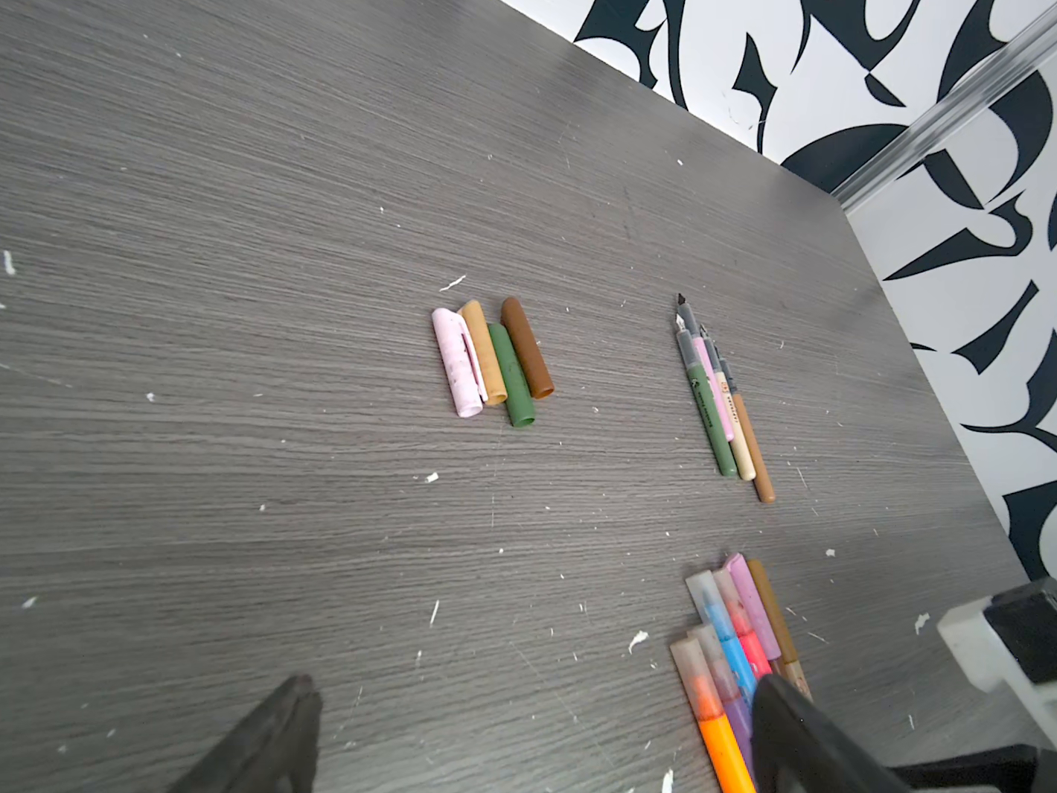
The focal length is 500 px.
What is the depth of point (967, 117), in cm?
69.7
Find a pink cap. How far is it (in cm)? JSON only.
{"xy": [455, 337], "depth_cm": 26.9}
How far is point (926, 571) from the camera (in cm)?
45.0
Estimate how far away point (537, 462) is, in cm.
27.9
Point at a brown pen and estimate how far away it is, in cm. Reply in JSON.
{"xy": [758, 462], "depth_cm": 37.1}
